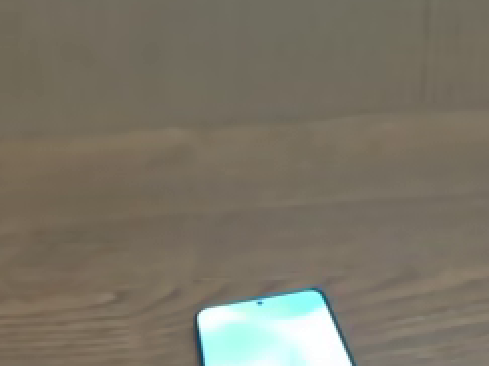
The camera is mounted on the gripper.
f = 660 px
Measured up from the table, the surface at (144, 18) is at 10.3 cm.
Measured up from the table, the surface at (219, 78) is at 4.3 cm.
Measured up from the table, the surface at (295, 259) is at 0.0 cm.
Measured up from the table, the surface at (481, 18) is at 8.0 cm.
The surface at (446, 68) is 3.6 cm above the table.
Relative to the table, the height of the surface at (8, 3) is 12.6 cm.
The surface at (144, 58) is 6.7 cm above the table.
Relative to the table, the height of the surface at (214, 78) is 4.3 cm.
